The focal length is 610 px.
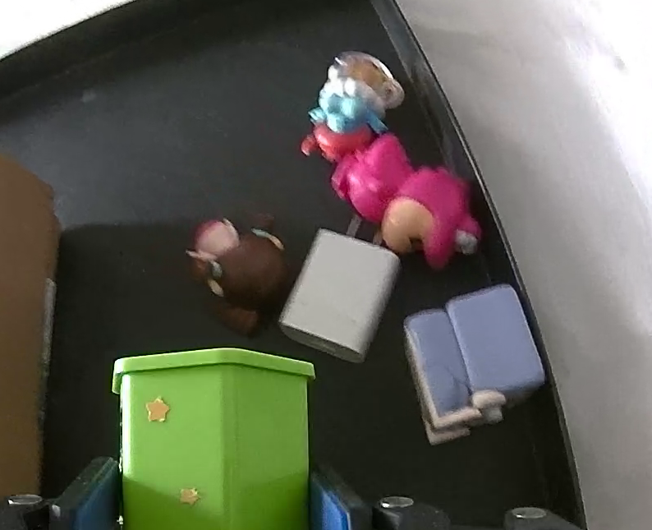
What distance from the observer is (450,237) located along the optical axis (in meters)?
0.251

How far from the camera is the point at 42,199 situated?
272 mm

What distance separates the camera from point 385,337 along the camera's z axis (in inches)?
10.19

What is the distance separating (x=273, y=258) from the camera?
26.3cm

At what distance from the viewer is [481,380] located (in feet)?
0.684

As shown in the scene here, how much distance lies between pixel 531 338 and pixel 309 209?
0.406ft

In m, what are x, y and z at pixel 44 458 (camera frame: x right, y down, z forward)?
(-0.132, 0.091, 0.257)

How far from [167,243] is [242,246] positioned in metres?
0.056

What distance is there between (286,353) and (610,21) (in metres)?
0.267

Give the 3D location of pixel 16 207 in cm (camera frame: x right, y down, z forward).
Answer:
(-13.7, -2.8, 24.8)

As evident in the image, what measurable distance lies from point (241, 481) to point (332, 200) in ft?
0.641

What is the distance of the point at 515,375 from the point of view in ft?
0.682

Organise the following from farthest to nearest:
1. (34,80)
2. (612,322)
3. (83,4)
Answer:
1. (83,4)
2. (34,80)
3. (612,322)

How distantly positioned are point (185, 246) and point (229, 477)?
0.198 meters

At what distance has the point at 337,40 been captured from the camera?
0.342m

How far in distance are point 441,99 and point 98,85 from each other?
21.9 centimetres

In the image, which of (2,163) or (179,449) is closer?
(179,449)

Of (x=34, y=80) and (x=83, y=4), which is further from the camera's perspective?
(x=83, y=4)

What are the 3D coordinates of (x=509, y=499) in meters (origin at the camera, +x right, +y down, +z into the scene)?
(0.074, 0.088, 0.218)

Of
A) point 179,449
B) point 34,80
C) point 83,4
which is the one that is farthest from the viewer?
point 83,4

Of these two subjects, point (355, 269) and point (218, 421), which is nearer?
point (218, 421)

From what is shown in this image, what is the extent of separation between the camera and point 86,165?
0.334 m

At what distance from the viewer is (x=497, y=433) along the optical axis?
9.02 inches
